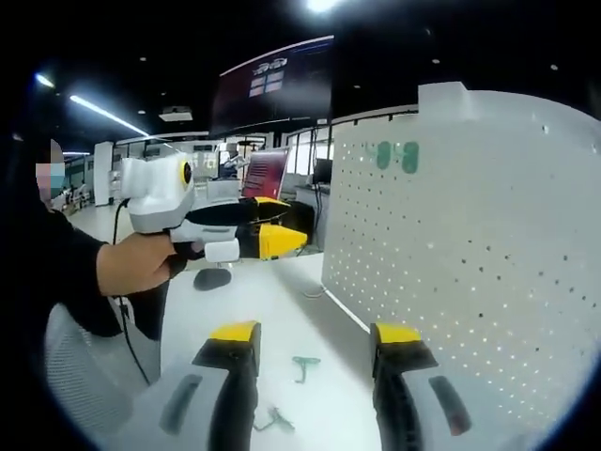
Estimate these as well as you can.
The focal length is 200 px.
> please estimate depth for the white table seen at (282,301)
The depth is 42 cm.
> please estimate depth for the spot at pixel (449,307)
The depth is 20 cm.
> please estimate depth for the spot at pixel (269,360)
The depth is 26 cm.
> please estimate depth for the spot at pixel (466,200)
The depth is 17 cm.
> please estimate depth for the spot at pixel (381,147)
The depth is 28 cm.
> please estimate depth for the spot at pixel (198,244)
The depth is 16 cm.
